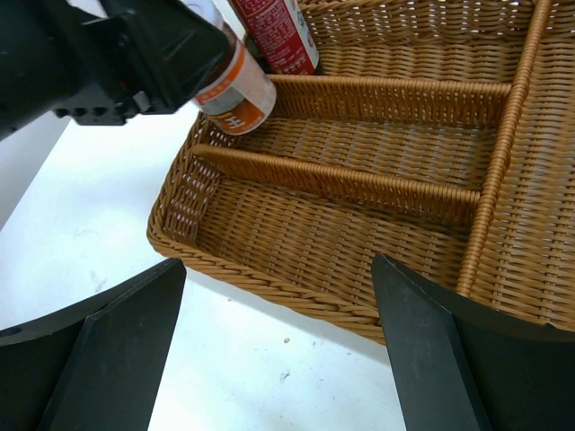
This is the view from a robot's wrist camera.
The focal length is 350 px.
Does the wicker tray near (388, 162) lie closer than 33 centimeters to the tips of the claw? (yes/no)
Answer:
Yes
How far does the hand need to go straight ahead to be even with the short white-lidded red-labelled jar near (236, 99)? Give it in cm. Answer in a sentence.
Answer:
To be level with the short white-lidded red-labelled jar near (236, 99), the gripper must still advance 17.0 centimeters.
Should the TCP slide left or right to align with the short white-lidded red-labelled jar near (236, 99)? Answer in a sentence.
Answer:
To center on the short white-lidded red-labelled jar near (236, 99), the arm must translate left.
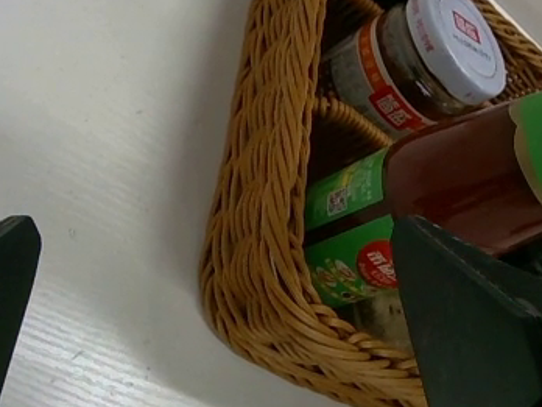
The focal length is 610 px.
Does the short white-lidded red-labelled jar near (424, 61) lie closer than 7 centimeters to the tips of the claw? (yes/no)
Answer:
No
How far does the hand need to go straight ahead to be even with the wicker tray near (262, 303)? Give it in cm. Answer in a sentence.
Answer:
To be level with the wicker tray near (262, 303), the gripper must still advance 2.2 centimeters.
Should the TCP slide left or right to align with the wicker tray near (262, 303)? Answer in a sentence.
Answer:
To center on the wicker tray near (262, 303), the arm must translate right.
